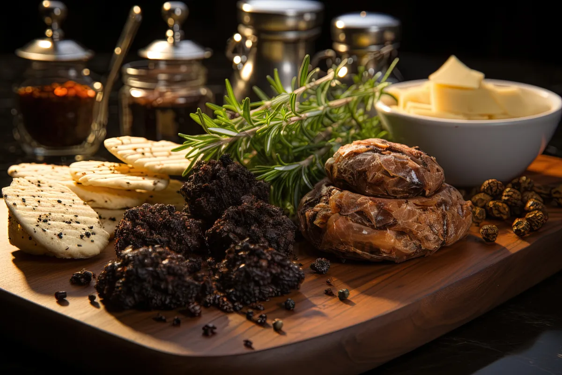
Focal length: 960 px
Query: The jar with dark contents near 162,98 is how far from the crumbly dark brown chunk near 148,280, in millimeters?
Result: 310 mm
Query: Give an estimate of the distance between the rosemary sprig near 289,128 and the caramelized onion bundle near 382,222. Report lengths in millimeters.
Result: 109 mm
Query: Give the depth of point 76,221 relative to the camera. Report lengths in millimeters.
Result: 554 mm
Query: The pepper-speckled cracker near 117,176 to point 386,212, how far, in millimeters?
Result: 167 mm
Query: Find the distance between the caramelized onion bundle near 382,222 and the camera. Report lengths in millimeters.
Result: 542 mm
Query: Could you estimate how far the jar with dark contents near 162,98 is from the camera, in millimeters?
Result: 775 mm
